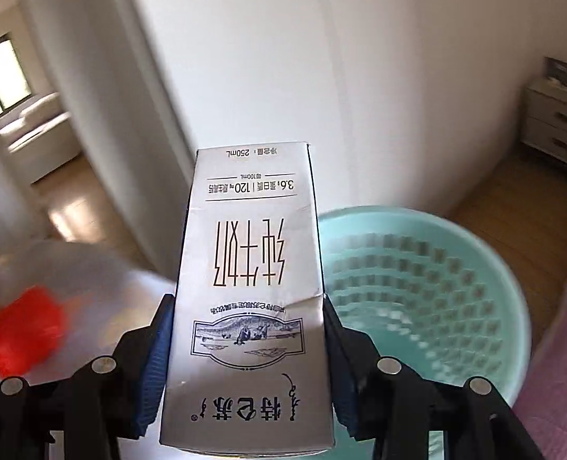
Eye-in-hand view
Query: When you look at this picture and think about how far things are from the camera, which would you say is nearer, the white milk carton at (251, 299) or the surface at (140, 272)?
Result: The white milk carton at (251, 299), by the look of it.
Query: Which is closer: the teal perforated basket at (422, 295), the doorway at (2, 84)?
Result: The teal perforated basket is closest.
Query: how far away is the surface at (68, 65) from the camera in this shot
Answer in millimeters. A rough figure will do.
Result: Roughly 707 millimeters.
